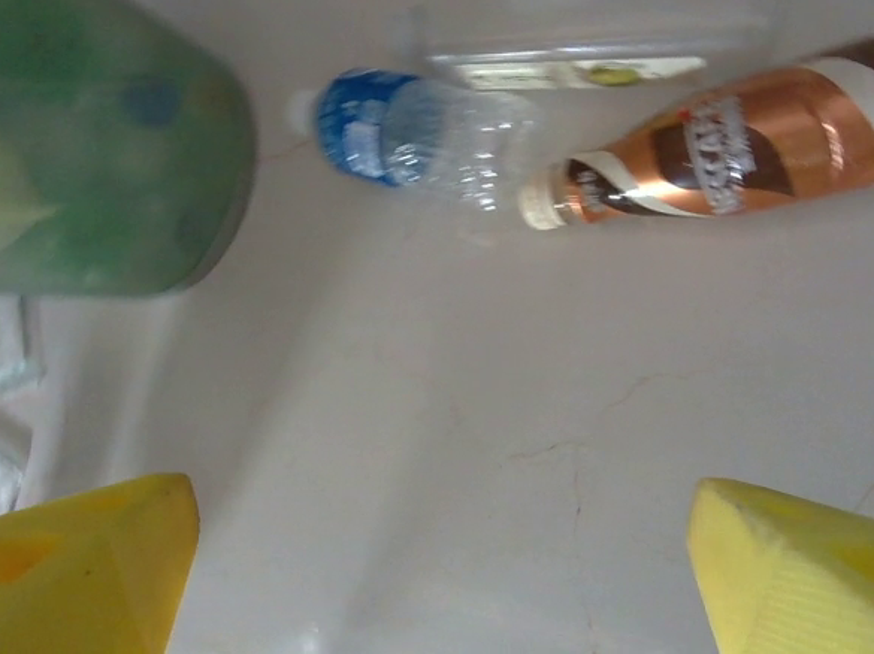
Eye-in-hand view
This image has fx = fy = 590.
Question: Which way would a fan aimed from the blue label seen at column 353, row 108 at the brown-labelled bottle seen at column 817, row 127 push the air, right or left as seen by the camera?
[1] right [2] left
Answer: [1] right

Question: If a robot used the blue label seen at column 353, row 108's position as its estimate of where the brown-labelled bottle seen at column 817, row 127 is, which way would that estimate be off in the image, left or right?
[1] left [2] right
Answer: [1] left

Question: Applying a synthetic depth-of-field filter focused right near the lens, which would lose less detail, the blue label seen at column 353, row 108 or the brown-labelled bottle seen at column 817, row 127?
[1] the brown-labelled bottle [2] the blue label
Answer: [1] the brown-labelled bottle

